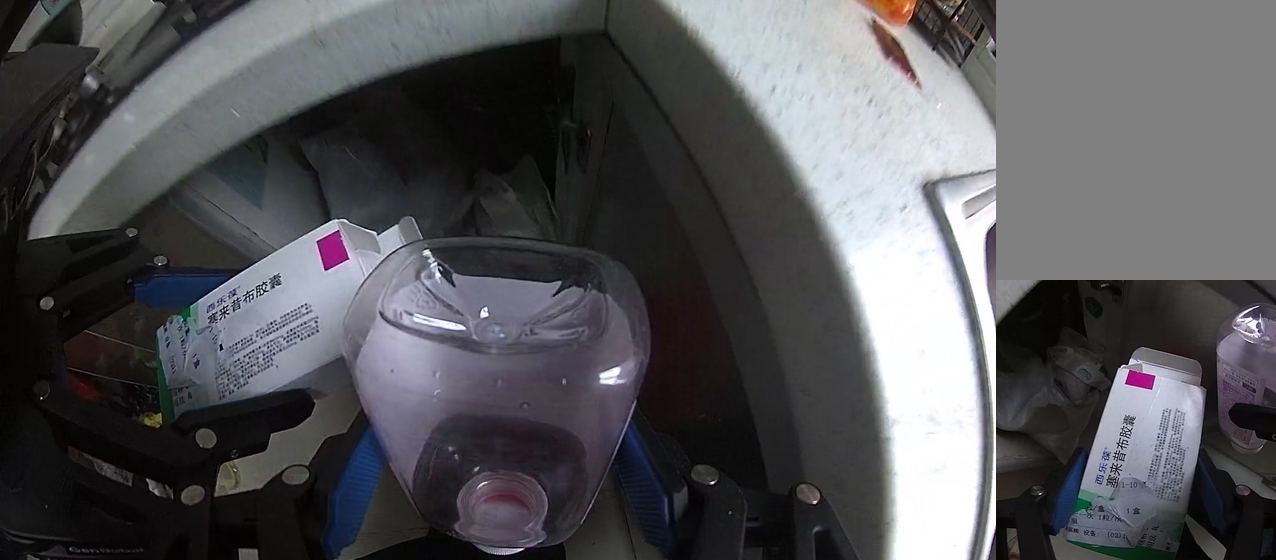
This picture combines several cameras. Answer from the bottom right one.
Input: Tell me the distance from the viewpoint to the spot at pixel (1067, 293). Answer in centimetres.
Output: Looks like 35.9 cm.
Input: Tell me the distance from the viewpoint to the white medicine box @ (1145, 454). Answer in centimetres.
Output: Looks like 9.5 cm.
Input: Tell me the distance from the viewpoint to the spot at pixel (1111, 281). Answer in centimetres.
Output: Looks like 24.2 cm.
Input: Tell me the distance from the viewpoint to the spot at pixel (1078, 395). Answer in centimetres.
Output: Looks like 63.2 cm.
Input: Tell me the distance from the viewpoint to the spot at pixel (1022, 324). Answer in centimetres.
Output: Looks like 35.9 cm.
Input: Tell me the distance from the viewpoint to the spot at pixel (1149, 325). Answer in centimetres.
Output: Looks like 31.3 cm.
